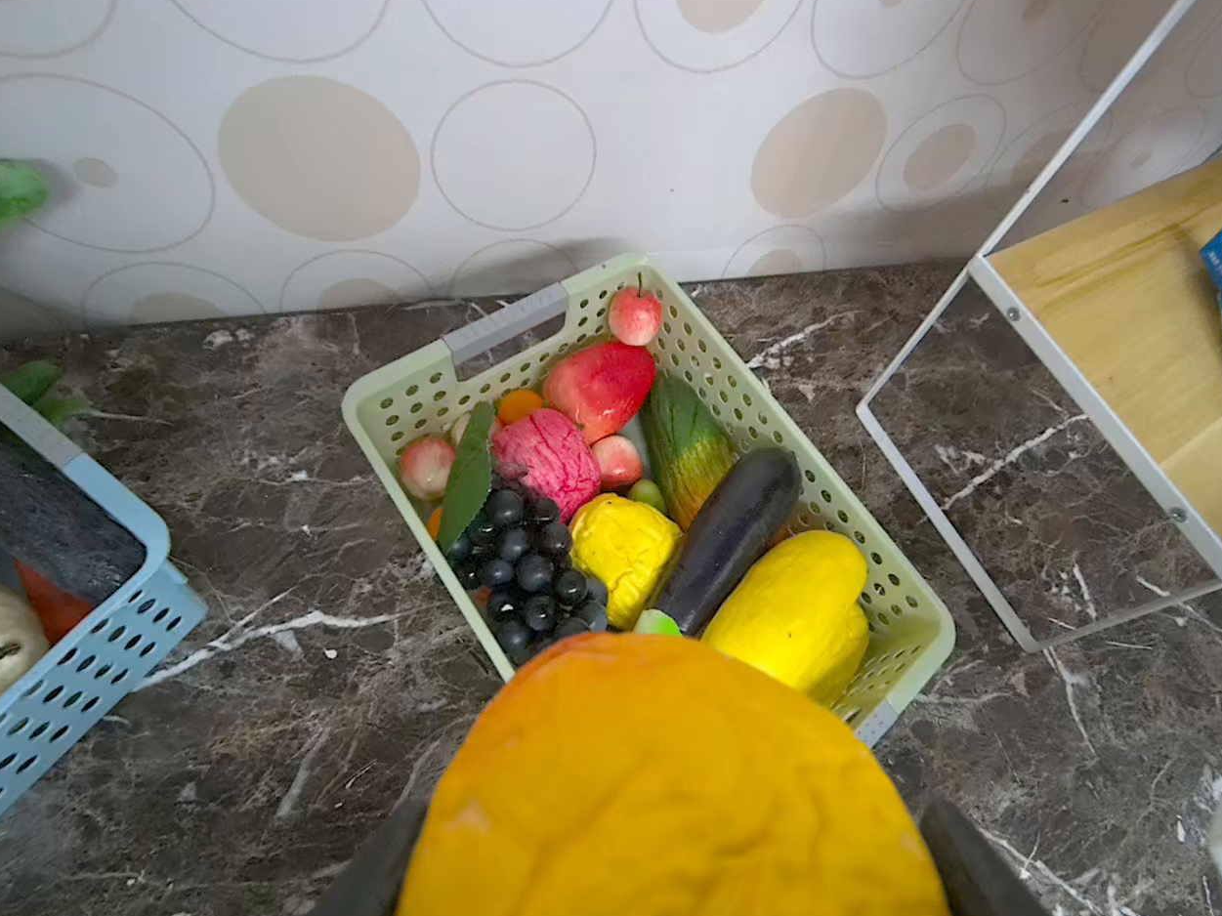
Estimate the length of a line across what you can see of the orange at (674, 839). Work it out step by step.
Real size ≈ 5.7 cm
Endpoints: (419, 839), (921, 839)
Size in the image = 921 - 419 = 502 px
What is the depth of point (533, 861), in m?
0.067
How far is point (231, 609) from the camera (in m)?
0.361
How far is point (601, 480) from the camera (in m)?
0.395
